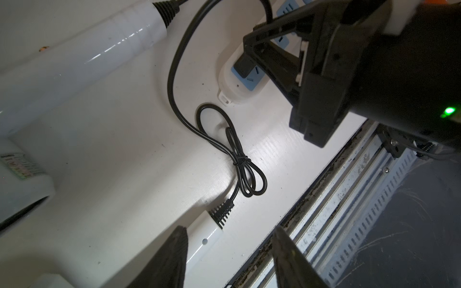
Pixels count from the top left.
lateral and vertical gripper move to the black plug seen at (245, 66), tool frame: Right 0.7 inches, up 3.1 inches.
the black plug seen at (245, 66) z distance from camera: 7.2 inches.
